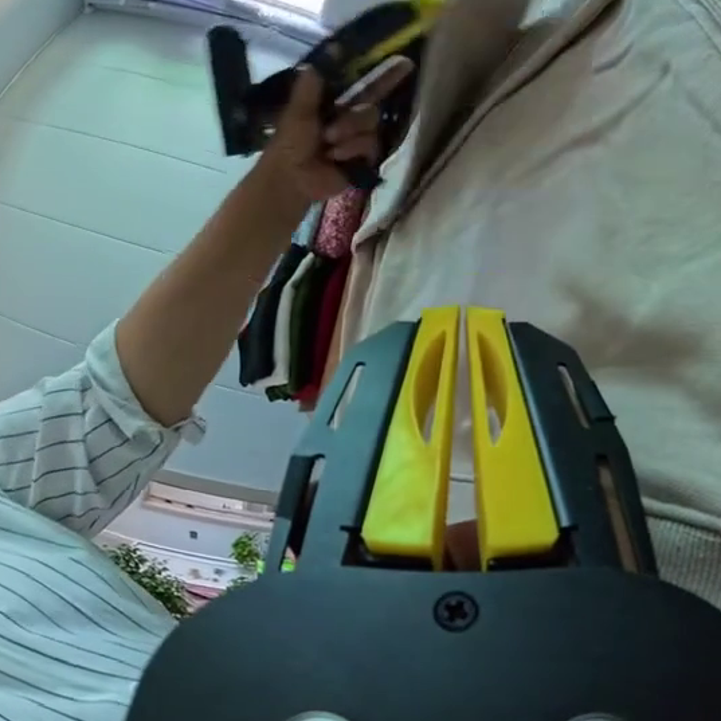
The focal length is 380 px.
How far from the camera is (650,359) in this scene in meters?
0.117

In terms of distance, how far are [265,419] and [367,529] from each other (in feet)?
6.536

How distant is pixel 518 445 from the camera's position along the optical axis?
0.072 metres

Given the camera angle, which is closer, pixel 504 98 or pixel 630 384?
pixel 630 384

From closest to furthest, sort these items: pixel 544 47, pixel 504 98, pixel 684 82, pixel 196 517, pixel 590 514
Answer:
pixel 590 514 < pixel 684 82 < pixel 544 47 < pixel 504 98 < pixel 196 517

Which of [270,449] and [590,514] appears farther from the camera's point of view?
[270,449]

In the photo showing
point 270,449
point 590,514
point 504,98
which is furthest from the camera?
point 270,449

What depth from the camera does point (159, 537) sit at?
4266 millimetres

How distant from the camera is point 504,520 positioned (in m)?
0.062

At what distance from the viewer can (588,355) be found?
153 millimetres

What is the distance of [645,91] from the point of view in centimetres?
13.1

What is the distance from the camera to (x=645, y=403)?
11.5cm

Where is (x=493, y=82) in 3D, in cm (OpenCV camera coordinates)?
(12.3, -29.4, 30.9)

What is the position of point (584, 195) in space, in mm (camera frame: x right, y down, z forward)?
(124, -95, 173)

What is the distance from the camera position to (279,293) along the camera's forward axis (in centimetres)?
110.8

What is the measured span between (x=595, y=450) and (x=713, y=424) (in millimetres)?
66

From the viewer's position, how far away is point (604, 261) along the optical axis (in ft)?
0.497

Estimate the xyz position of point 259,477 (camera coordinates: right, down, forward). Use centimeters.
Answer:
(-54.2, 59.9, 192.7)

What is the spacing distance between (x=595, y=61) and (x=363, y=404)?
28.8 cm

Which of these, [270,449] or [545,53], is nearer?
[545,53]

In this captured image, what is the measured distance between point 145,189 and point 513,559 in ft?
8.145

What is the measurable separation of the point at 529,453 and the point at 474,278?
0.750 ft

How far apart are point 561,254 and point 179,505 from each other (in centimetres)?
521.5
